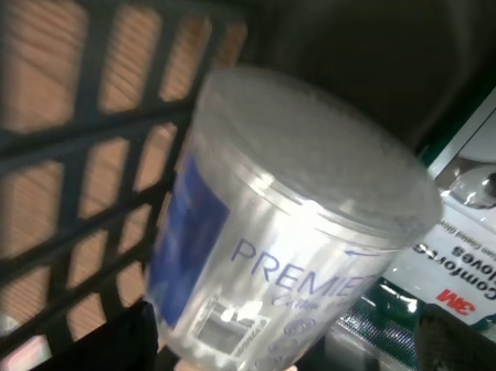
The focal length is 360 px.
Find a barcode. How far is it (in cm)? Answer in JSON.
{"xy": [224, 331], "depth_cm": 10.9}
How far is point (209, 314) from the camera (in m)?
0.11
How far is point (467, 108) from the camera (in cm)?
12.6
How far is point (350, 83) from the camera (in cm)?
13.6
